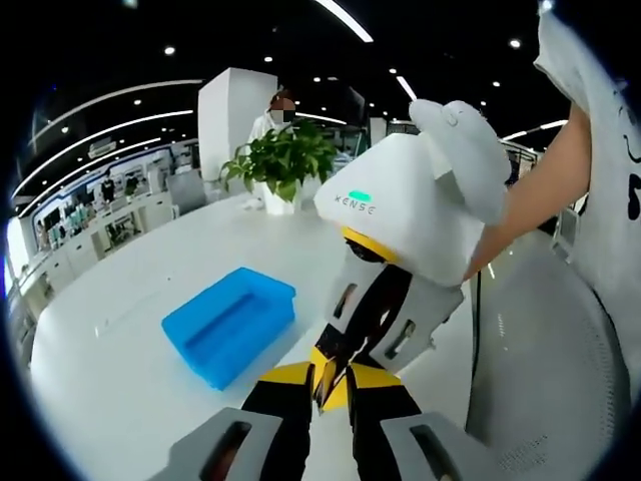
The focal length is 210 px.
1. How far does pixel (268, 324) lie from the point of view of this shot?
Pixel (268, 324) lies at roughly 10.1 inches from the camera.
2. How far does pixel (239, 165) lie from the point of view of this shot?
Pixel (239, 165) lies at roughly 23.1 inches from the camera.
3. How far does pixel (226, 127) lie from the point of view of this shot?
Pixel (226, 127) lies at roughly 76.1 inches from the camera.
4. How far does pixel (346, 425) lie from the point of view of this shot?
Pixel (346, 425) lies at roughly 6.7 inches from the camera.
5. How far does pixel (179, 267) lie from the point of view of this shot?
Pixel (179, 267) lies at roughly 17.3 inches from the camera.
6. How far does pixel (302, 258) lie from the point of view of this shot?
Pixel (302, 258) lies at roughly 18.5 inches from the camera.
